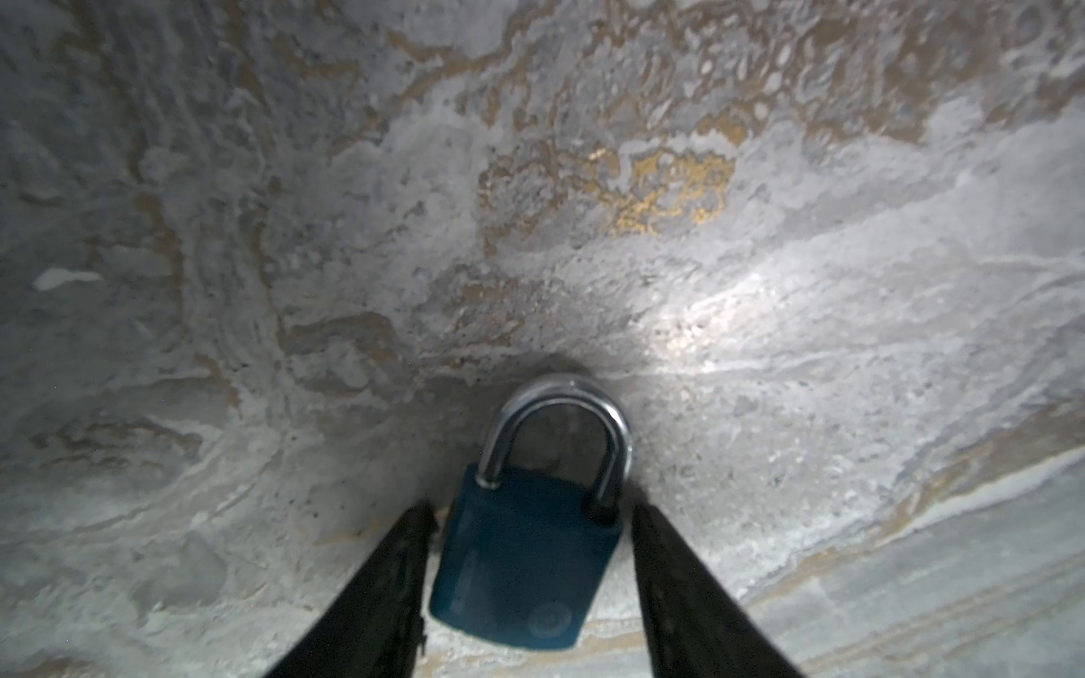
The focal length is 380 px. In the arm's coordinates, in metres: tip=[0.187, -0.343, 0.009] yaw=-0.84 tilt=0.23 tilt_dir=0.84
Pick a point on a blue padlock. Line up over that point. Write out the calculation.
Blue padlock: pixel (523, 558)
Spot straight below the gripper: (530, 537)
Error right in the image ~ -0.002 m
Error up in the image ~ 0.006 m, after correcting for the viewing angle (in raw pixels, the point is below the landing spot)
Image right, in the arm's axes = (cos(yaw), sin(yaw)) = (cos(-0.84), sin(-0.84)) = (0.667, -0.745)
Image up, in the arm's axes = (-sin(yaw), cos(yaw)) = (0.745, 0.667)
Move = error right * image right + error up * image up = -0.002 * (0.667, -0.745) + 0.006 * (0.745, 0.667) = (0.003, 0.005) m
Target = tip + move = (0.187, -0.343) + (0.003, 0.005) = (0.190, -0.338) m
Distance to move = sqrt(0.003**2 + 0.005**2) = 0.006 m
Lined up before moving (within 0.02 m)? 0.006 < 0.02, so yes
